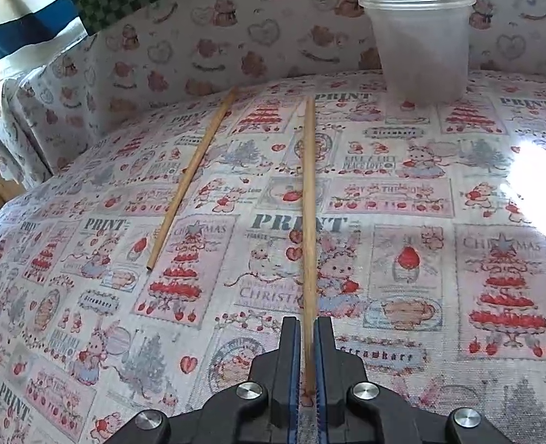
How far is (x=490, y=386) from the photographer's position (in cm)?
9.6

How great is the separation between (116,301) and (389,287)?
0.162 meters

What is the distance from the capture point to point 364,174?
201 millimetres

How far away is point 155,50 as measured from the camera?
1.131 ft

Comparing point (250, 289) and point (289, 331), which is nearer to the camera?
point (289, 331)

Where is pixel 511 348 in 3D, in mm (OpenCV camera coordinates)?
(98, 52, 102)

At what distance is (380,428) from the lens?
0.061m

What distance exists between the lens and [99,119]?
430mm

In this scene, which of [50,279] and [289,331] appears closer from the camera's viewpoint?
[289,331]

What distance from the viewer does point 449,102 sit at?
0.237 m

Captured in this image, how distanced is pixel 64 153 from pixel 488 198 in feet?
2.037

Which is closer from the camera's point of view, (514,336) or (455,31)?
(514,336)

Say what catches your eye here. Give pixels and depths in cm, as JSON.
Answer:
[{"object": "tablecloth", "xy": [539, 170], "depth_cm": 15.6}]

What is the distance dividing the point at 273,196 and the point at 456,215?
0.360ft

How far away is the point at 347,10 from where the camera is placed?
0.888 feet

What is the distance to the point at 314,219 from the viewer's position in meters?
0.182

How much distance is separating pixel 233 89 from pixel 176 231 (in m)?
0.225

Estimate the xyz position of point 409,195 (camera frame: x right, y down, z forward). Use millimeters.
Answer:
(78, -16, 176)
